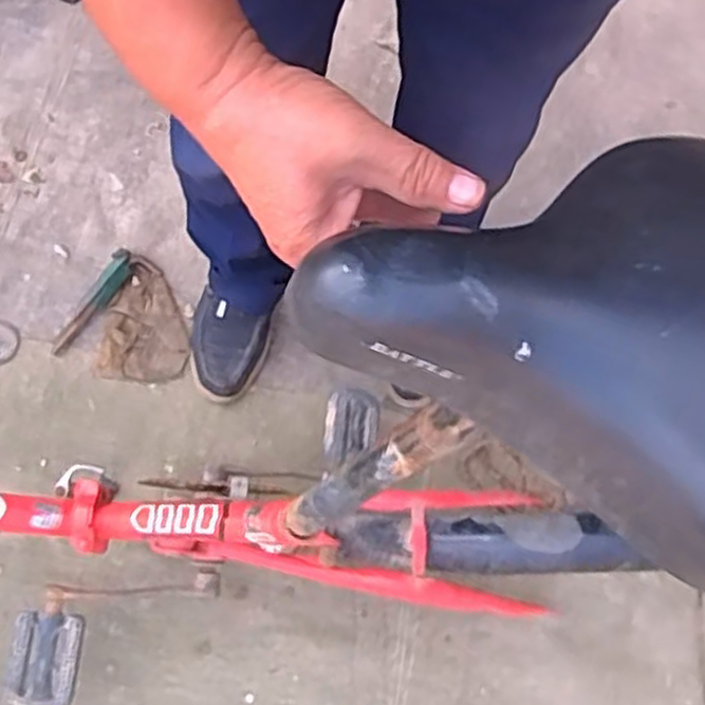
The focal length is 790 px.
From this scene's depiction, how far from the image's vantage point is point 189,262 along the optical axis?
1084mm

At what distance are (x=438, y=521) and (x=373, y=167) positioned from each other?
1.875ft

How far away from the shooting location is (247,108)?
0.31 m

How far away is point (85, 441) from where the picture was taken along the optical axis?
997mm

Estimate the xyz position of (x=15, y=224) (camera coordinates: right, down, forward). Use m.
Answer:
(-0.473, -0.178, 1.062)

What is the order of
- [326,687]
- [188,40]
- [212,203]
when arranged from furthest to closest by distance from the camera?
[326,687] → [212,203] → [188,40]

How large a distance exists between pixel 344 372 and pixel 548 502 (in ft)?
0.97

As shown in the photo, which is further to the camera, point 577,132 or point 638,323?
point 577,132

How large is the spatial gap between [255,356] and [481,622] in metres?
0.42

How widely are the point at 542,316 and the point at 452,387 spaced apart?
0.04 meters

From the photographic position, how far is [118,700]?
0.93m

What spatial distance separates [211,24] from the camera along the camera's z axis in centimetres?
30.7

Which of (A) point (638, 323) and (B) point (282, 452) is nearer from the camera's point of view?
(A) point (638, 323)

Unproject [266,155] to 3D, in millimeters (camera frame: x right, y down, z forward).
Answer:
(-36, -82, 321)

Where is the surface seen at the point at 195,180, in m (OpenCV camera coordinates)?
(-0.153, -0.167, 0.744)

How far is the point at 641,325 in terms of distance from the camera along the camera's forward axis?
0.994 ft

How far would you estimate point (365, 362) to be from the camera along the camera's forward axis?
31.2 centimetres

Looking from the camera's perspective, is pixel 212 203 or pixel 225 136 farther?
pixel 212 203

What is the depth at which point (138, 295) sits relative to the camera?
3.483 feet

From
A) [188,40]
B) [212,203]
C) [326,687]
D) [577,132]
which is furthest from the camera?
[577,132]

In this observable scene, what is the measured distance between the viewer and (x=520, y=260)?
1.012 feet

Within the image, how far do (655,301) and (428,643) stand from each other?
0.78 meters

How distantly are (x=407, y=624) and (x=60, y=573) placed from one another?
41.5 cm
